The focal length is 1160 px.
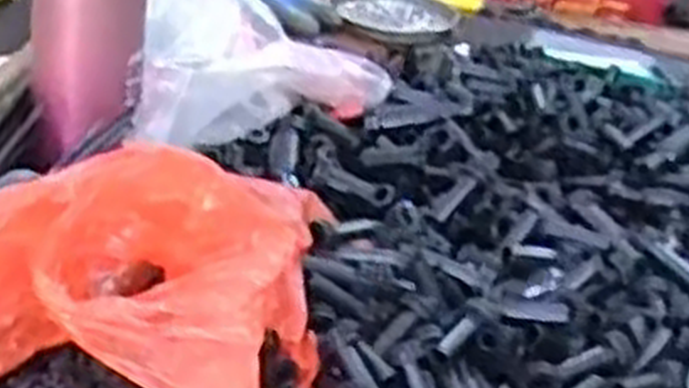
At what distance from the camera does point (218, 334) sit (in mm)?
415

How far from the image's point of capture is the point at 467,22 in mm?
1136

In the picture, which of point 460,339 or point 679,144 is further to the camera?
point 679,144

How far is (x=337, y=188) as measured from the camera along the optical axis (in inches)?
25.20

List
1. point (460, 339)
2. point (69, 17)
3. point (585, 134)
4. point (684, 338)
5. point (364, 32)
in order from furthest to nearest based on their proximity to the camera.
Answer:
point (364, 32)
point (585, 134)
point (69, 17)
point (684, 338)
point (460, 339)

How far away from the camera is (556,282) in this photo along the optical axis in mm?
546

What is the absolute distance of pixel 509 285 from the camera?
56.6 centimetres

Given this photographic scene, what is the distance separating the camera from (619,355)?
1.737 feet

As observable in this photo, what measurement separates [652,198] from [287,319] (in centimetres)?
30.2

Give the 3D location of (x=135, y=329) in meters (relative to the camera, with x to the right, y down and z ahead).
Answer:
(-0.074, 0.048, 0.410)

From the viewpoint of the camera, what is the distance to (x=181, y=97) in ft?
1.938

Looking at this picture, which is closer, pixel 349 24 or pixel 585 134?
pixel 585 134

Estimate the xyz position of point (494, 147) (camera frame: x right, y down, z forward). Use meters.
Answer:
(0.089, -0.028, 0.698)

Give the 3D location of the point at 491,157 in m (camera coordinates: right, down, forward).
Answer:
(0.086, -0.021, 0.691)

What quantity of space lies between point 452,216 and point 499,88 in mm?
174

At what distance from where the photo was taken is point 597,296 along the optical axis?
58.1 cm

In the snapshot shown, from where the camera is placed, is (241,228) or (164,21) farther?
(164,21)

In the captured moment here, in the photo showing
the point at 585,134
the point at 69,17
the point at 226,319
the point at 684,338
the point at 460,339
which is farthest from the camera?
the point at 585,134

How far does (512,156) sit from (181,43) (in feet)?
0.710

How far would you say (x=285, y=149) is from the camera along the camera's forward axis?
663mm

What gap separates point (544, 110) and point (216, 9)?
21.6cm

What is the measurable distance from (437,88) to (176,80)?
0.230m

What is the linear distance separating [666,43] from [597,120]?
1.554 feet
